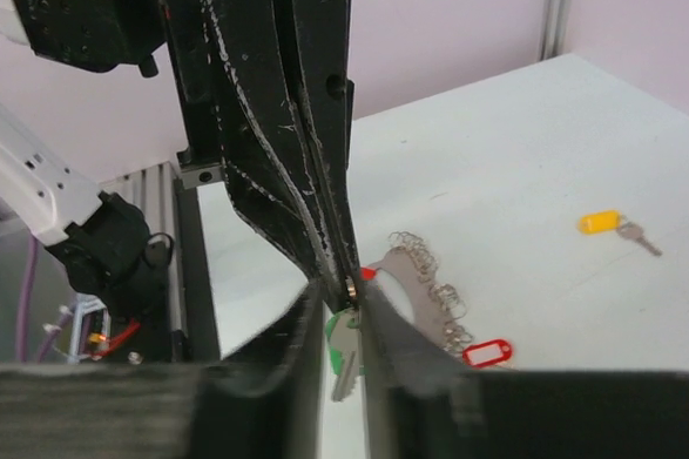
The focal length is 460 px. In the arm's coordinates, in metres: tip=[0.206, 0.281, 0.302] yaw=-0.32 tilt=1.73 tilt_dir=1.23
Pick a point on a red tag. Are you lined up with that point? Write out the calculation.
Red tag: pixel (495, 351)
Spot straight below the gripper: (352, 328)
Offset right in the image ≈ 0.099 m
Offset up in the image ≈ 0.152 m (measured parallel to the ground, though from here the point appears below the landing spot)
Image right, in the arm's axes = (cos(yaw), sin(yaw)) = (cos(-0.32), sin(-0.32)) = (0.949, -0.315)
Image up, in the arm's axes = (-sin(yaw), cos(yaw)) = (0.315, 0.949)
Move = offset right · image right + offset up · image up = 0.099 · (0.949, -0.315) + 0.152 · (0.315, 0.949) = (0.142, 0.113) m
Goal = tip + move = (0.206, 0.281) + (0.142, 0.113) = (0.348, 0.394) m
Length of the move = √(0.142² + 0.113²) = 0.181 m
Lined up (within 0.02 m)? 0.181 ≥ 0.02, so no
